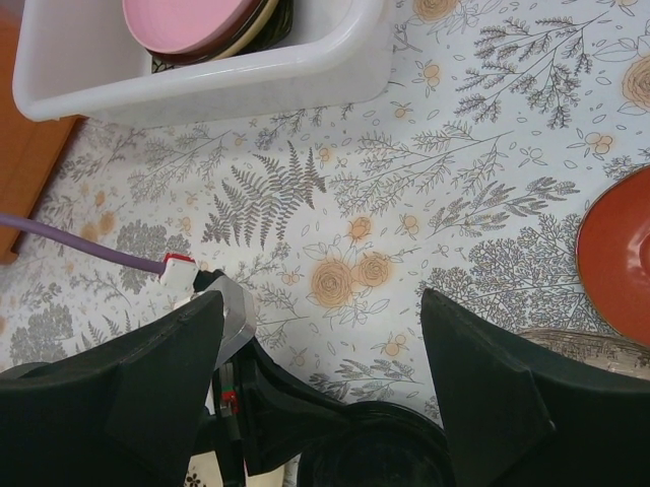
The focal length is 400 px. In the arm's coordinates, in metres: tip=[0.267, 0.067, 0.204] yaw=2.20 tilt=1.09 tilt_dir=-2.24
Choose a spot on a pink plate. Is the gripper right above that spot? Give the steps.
Pink plate: at (168, 25)
Spot straight below the gripper: (434, 303)
Error right in the image ≈ -0.253 m
Error up in the image ≈ 0.291 m
Image right, in the arm's axes = (cos(yaw), sin(yaw)) = (cos(2.20), sin(2.20)) = (-0.589, 0.808)
Image up, in the arm's axes = (-sin(yaw), cos(yaw)) = (-0.808, -0.589)
Move = error right × image right + error up × image up = -0.253 × (-0.589, 0.808) + 0.291 × (-0.808, -0.589) = (-0.086, -0.376) m
Target = tip + move = (0.267, 0.067) + (-0.086, -0.376) = (0.181, -0.309) m
Length of the move = √((-0.086)² + (-0.376)²) = 0.386 m
Lined up (within 0.02 m)? 0.386 ≥ 0.02, so no
